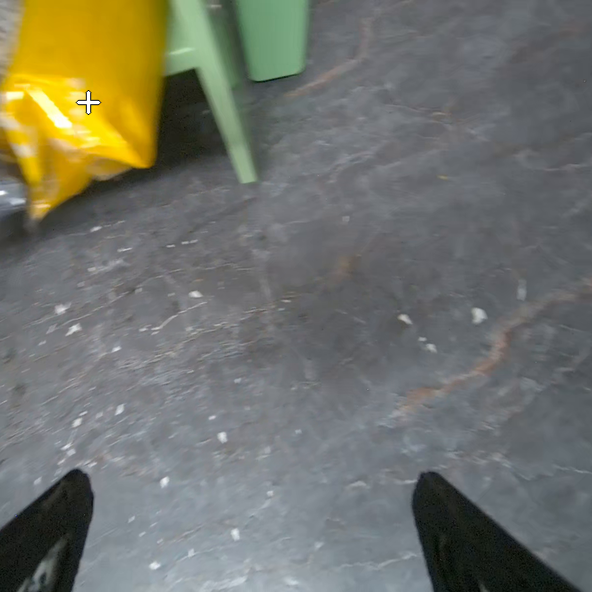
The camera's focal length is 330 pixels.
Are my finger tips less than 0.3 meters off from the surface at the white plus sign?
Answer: Yep.
